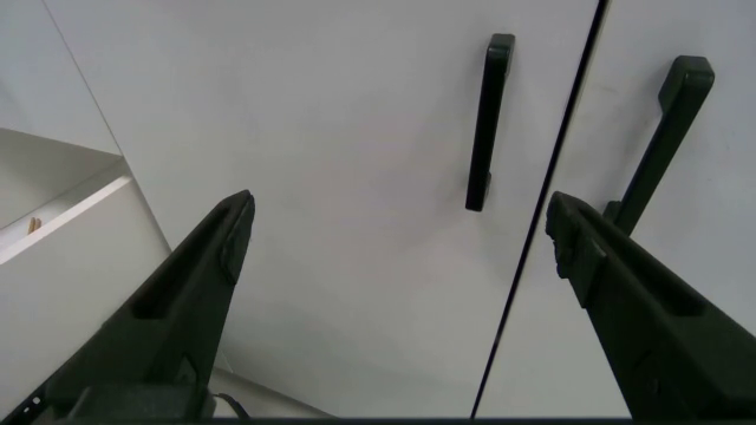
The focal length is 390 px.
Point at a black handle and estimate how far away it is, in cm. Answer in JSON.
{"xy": [500, 51], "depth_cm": 17.9}
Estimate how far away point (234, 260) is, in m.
0.106
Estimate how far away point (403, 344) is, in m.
0.407
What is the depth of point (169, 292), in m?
0.084
